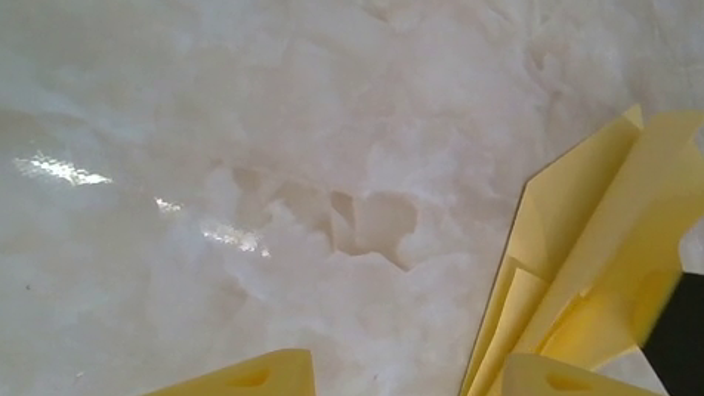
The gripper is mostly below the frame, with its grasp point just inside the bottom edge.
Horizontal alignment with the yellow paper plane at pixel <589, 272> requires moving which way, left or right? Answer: right
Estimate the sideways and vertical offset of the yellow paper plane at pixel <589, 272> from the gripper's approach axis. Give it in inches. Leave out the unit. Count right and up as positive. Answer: (3.2, -3.4)
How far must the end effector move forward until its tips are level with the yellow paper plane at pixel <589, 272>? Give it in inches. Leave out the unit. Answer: 5.8
